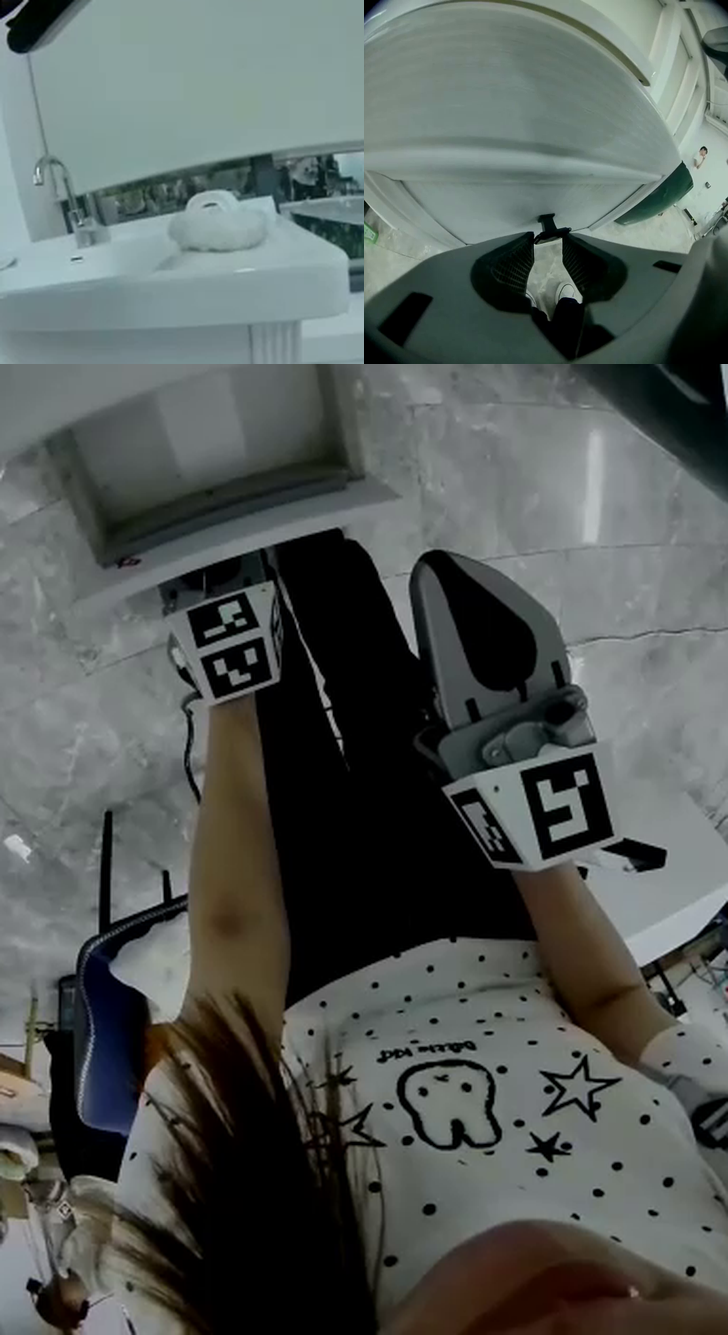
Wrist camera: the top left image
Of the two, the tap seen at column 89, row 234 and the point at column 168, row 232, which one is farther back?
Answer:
It would be the tap seen at column 89, row 234.
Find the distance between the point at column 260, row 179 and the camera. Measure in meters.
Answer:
0.870 m from the camera.
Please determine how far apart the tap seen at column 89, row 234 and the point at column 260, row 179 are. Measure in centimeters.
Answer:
My estimate is 55.6 cm.
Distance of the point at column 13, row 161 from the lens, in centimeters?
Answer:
Looks like 82.8 cm.
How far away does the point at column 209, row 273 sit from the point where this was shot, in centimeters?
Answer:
19.5 cm or so.
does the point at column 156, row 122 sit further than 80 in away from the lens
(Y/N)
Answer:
N
